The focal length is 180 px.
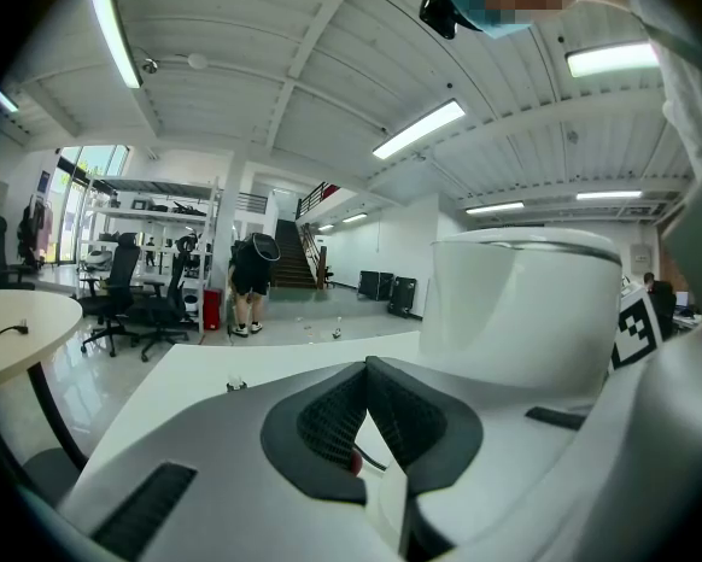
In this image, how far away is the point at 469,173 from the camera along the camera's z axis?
7.681 ft

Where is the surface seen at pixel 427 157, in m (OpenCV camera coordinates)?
(0.963, -1.588, 1.924)

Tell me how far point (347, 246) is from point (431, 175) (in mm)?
3252

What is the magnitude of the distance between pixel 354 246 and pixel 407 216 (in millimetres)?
1945

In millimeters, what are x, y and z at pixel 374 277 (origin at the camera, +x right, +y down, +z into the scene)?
(533, -67, 4078)

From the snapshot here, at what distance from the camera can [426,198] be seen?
3399 mm

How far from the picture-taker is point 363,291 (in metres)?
4.38

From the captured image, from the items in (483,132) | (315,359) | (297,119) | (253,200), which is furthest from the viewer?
(253,200)

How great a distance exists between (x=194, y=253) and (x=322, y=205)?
3.47m

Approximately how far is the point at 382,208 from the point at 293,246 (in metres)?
2.57

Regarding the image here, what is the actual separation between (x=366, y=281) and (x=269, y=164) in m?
3.10

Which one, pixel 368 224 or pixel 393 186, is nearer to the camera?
pixel 393 186

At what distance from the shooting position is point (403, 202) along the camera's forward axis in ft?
12.59

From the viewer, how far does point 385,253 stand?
4.42 metres

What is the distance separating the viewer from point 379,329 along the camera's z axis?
112.00 inches

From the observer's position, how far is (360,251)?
5.19 meters

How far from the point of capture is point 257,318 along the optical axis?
2.23m

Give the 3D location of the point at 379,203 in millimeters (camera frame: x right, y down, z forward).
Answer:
(695, -1950, 4269)

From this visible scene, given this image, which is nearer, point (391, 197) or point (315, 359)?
point (315, 359)

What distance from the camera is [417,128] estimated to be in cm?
132.2

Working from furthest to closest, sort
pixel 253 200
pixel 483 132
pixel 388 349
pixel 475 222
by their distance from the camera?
pixel 253 200 > pixel 475 222 > pixel 483 132 > pixel 388 349

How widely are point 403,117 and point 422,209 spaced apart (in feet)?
7.07

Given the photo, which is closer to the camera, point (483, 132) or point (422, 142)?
point (483, 132)
